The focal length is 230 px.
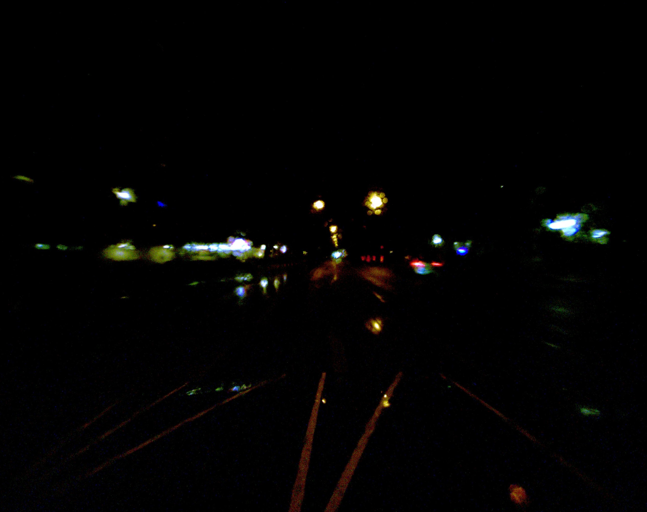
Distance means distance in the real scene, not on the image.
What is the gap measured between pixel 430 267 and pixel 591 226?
36604 mm

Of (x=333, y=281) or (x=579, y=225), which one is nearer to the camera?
(x=333, y=281)

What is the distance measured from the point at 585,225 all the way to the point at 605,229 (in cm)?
216

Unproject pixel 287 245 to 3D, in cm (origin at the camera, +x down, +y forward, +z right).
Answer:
(-226, 3949, -648)

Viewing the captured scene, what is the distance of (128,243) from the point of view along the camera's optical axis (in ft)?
86.5

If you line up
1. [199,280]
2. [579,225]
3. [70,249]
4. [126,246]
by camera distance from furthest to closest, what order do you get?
[579,225]
[126,246]
[70,249]
[199,280]

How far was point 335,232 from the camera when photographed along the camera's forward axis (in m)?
63.5

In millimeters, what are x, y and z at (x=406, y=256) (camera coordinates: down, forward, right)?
(-341, 48517, 17448)

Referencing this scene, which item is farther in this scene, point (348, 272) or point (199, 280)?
point (348, 272)

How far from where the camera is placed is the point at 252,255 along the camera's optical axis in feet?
123

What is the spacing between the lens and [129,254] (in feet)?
91.8

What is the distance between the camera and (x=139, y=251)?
29.2 metres

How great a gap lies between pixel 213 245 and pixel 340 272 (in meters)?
20.3

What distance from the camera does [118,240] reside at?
27.1 metres

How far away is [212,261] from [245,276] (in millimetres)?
14258

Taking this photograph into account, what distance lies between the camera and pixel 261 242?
36.7 m

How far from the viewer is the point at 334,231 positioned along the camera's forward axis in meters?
63.4

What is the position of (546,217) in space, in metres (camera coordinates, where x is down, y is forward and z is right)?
(-6.18, 34.23, 33.40)

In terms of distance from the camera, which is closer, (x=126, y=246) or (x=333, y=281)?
(x=333, y=281)

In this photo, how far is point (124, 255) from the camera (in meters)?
27.5

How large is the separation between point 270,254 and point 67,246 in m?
21.0

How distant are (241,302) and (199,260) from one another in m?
31.8

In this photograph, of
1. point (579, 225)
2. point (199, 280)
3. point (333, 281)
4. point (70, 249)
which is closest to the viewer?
point (333, 281)
